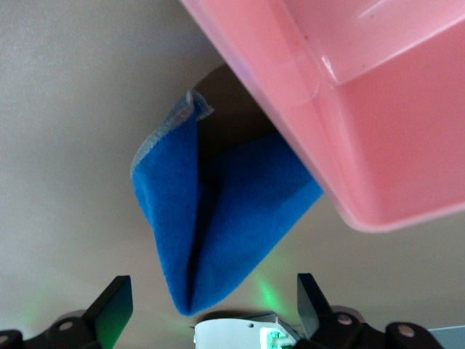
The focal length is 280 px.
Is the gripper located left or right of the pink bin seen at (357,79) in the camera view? left
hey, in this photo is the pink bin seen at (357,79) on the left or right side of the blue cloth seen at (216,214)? right
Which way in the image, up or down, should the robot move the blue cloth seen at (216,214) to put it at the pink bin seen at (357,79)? up
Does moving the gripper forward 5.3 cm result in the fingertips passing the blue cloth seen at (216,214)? yes
